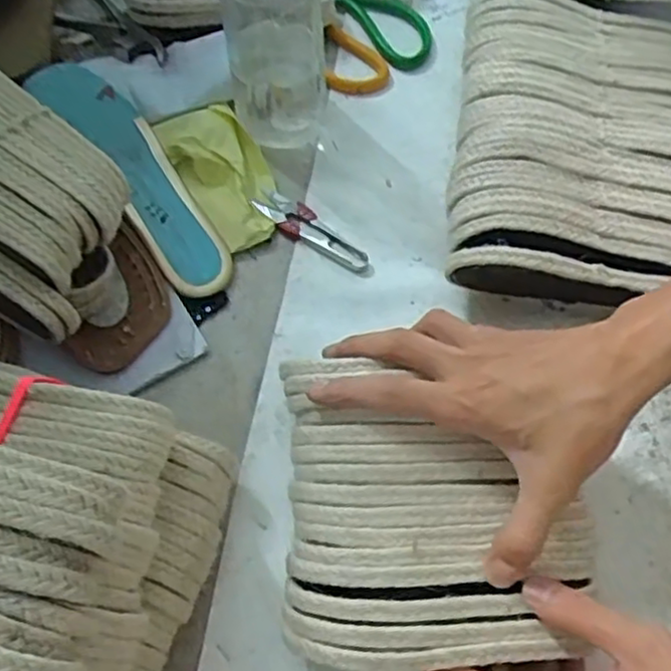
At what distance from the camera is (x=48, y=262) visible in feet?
1.39

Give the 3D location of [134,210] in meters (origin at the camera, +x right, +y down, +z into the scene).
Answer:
(-0.145, -0.090, 0.524)

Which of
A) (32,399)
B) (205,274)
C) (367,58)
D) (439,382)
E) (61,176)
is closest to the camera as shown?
(32,399)

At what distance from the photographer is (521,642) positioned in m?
0.37

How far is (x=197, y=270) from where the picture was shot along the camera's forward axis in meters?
0.52

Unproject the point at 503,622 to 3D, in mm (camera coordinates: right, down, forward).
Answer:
(87, 148, 377)

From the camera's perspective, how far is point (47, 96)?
1.736 ft

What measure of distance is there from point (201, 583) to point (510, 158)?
32.0cm

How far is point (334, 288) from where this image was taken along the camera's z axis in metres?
0.52

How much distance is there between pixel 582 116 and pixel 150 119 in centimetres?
32.4

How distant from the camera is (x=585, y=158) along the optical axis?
1.562 feet

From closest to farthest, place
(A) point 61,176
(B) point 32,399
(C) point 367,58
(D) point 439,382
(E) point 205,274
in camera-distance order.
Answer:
(B) point 32,399
(D) point 439,382
(A) point 61,176
(E) point 205,274
(C) point 367,58

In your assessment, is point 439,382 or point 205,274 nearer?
point 439,382

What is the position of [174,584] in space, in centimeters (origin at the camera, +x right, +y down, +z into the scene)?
(-8.7, 13.5, 39.5)

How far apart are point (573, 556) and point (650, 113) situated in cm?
30.8

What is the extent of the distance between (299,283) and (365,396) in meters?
0.14

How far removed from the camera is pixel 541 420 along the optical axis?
36.2 cm

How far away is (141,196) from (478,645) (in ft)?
1.22

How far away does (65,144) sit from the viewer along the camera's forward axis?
0.45 meters

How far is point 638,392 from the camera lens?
347mm

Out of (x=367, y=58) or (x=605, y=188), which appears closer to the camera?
(x=605, y=188)

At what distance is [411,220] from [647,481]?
238 mm
